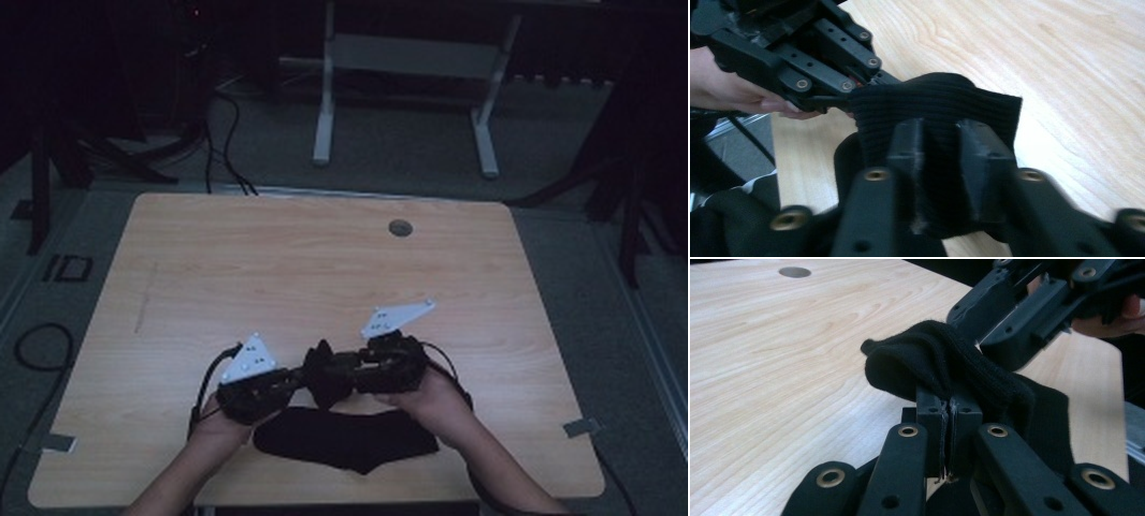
estimated depth of the black cloth @ (943,360)	9.2 cm
front-most of the point at (844,425), the point at (781,314)	the point at (844,425)
3D distance between the point at (781,314) and the point at (977,475)	31.6 cm
